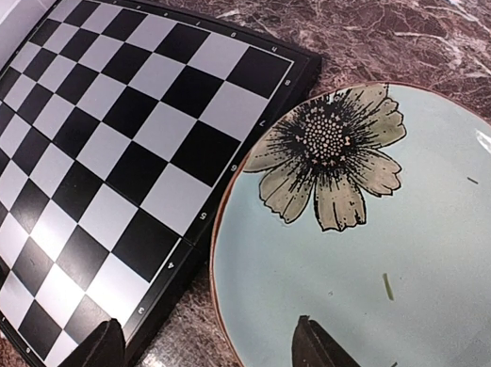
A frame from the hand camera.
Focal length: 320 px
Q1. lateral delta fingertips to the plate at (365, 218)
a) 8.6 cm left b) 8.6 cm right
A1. b

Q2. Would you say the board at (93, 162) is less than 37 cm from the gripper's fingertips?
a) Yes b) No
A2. a

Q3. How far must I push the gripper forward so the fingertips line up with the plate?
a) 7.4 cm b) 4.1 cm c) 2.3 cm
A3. a

